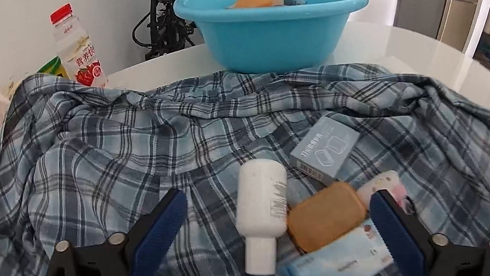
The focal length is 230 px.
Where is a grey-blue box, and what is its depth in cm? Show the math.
Location: (325, 149)
Edge pixels: (303, 137), (345, 160)
Size in the image = √((345 - 303)² + (160 - 137)²) = 48 px
True size ≈ 4.6 cm
Depth = focal length · true size / size in the image = 230 · 4.6 / 48 = 22.0 cm
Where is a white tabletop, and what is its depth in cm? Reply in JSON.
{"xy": [408, 42], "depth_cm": 41.8}
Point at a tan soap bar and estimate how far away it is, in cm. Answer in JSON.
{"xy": [325, 218], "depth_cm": 16.1}
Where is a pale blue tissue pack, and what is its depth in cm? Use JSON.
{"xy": [338, 268], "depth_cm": 13.3}
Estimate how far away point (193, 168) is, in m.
0.222
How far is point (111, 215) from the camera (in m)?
0.139
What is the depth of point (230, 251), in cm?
16.3
